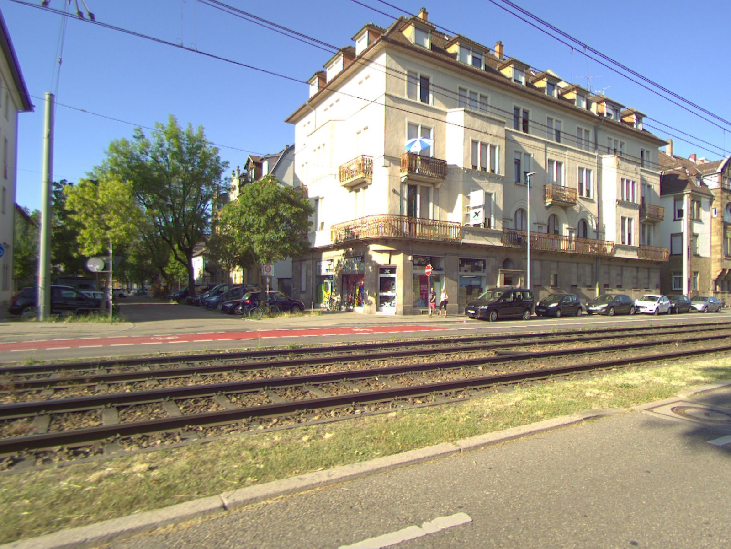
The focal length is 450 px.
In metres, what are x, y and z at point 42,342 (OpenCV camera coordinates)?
(-8.77, 1.78, 12.57)

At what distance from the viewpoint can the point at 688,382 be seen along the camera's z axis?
6.65m

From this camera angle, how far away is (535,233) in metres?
32.8

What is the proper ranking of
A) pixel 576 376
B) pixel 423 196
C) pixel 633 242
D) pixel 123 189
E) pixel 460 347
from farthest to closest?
pixel 633 242 → pixel 423 196 → pixel 123 189 → pixel 460 347 → pixel 576 376

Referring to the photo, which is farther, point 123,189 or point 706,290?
point 706,290

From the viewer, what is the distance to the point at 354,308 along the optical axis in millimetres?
29013

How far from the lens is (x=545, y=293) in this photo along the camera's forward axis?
34347mm

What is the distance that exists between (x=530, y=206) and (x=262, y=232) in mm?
20317

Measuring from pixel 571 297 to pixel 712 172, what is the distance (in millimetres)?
33088

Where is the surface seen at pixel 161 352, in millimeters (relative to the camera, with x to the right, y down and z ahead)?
(-4389, 1620, 9852)

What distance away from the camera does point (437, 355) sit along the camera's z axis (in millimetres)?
10207

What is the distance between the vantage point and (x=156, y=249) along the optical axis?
55.2 metres

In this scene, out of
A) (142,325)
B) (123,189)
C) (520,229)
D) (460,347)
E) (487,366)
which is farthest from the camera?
(520,229)

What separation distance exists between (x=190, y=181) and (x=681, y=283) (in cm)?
4486

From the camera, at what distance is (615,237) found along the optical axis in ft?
124

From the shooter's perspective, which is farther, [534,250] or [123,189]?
[534,250]

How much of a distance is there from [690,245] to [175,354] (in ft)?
179

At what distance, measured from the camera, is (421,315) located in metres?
25.1

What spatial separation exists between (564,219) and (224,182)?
31.5 metres

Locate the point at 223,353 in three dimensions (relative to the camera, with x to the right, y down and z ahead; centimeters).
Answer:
(-298, 160, 955)

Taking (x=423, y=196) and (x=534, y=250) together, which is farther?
(x=534, y=250)

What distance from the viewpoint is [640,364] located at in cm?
911

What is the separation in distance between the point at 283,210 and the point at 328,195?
304 inches
